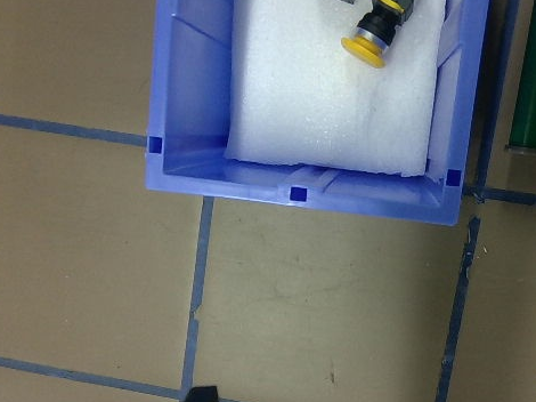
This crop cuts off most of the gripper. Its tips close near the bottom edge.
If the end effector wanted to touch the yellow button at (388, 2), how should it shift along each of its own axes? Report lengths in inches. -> Right 1.0 inches / up 7.0 inches / forward 9.7 inches.
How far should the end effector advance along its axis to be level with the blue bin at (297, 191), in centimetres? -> 17.9 centimetres.
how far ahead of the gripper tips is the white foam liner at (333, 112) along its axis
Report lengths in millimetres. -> 283 millimetres.
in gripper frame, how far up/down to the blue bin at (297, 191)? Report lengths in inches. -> Up 1.9 inches.
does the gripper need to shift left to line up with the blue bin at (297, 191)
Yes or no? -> Yes.
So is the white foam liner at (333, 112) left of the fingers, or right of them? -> Left.
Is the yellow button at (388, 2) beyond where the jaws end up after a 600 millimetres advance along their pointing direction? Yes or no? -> No.
